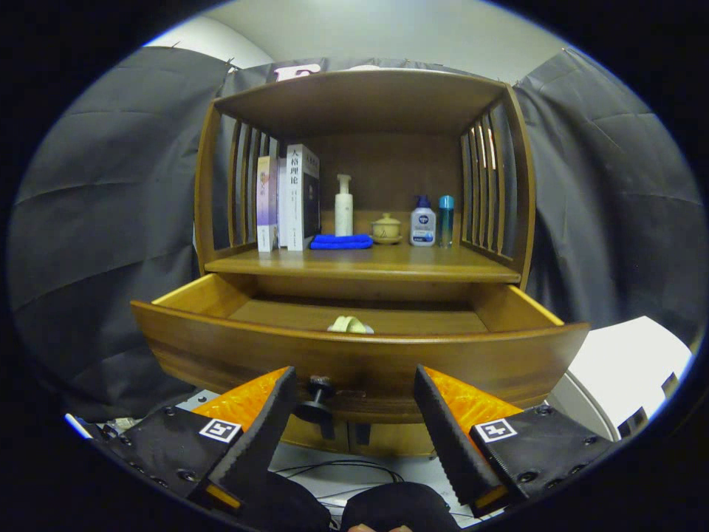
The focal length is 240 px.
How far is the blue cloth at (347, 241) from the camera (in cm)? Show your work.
Physical size ≈ 13.8 cm
Opposite edges: (310, 242), (373, 241)
Size in pixels = √((373 - 310)² + (242 - 241)²) = 63 px
Distance = focal length · physical size / size in pixels = 240 · 13.8 / 63 = 52.6 cm
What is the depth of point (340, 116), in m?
0.46
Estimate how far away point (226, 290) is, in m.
0.41
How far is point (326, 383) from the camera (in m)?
0.17
